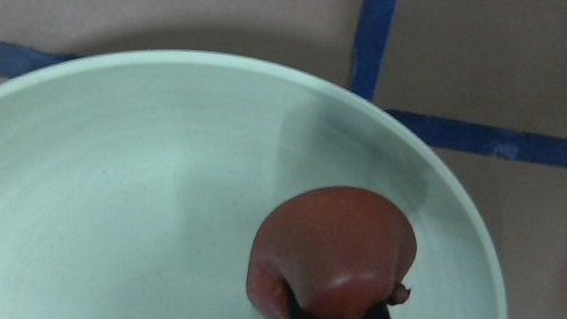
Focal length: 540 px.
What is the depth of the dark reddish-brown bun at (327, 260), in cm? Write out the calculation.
True size ≈ 3.7 cm
Edges: (276, 209), (373, 306)
Apparent size = √((373 − 276)² + (306 − 209)²) = 137 px
Distance = focal length × true size / apparent size = 540 × 3.7 / 137 = 14.6 cm
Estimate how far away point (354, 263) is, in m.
0.14
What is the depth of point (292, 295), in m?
0.15
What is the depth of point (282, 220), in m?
0.15
